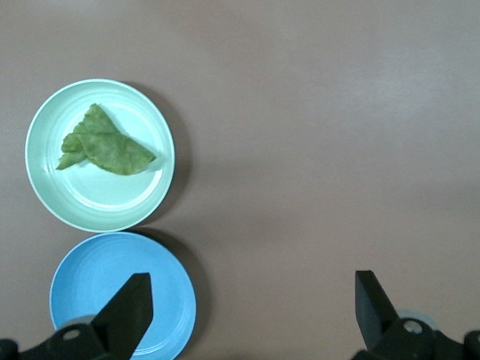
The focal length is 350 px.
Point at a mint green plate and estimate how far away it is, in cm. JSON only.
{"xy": [93, 199], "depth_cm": 46.4}
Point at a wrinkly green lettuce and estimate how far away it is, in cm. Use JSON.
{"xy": [95, 141], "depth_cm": 42.5}
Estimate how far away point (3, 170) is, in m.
0.476
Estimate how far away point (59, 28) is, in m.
0.459
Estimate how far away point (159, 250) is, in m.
0.451
